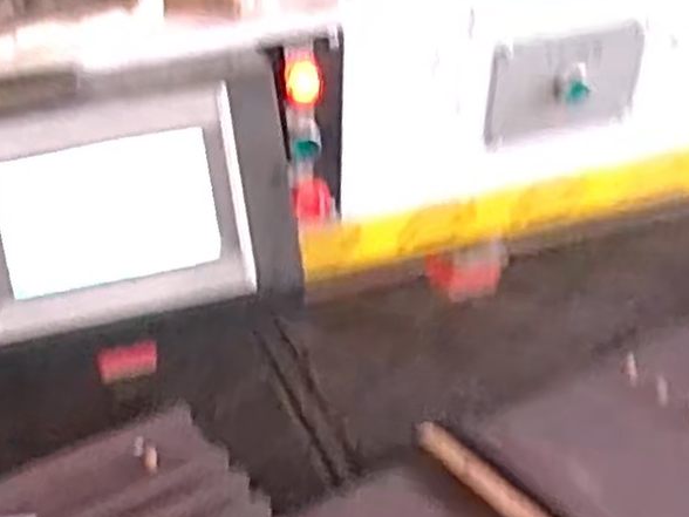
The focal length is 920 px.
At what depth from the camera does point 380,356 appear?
1.110 meters

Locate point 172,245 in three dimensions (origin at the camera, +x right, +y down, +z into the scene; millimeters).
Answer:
(-128, -10, 679)

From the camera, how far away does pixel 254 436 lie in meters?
0.951

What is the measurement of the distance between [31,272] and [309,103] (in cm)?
26.3

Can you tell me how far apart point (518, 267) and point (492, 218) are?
0.295m

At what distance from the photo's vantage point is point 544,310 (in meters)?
1.170

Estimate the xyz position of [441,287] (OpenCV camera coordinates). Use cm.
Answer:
(11.0, 3.5, 109.8)

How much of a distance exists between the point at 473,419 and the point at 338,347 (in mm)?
195

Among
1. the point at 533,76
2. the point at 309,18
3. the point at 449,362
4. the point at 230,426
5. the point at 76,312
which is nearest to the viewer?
the point at 76,312

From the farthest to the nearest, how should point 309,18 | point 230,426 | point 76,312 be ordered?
point 230,426
point 309,18
point 76,312

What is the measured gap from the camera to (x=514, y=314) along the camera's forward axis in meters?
1.157

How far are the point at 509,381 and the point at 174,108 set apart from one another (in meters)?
0.560

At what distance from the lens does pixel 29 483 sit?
0.879m

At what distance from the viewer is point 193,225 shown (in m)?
0.681

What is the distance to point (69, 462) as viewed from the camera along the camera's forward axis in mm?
904

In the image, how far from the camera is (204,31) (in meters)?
0.721

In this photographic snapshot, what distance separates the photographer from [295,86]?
74.8 cm

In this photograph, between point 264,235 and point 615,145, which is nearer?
point 264,235

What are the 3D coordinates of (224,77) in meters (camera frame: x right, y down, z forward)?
(-0.090, -0.133, 0.688)

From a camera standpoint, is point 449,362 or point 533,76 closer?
point 533,76

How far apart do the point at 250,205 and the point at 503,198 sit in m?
0.314

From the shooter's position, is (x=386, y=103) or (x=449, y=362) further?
(x=449, y=362)

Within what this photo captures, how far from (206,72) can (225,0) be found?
0.085 meters
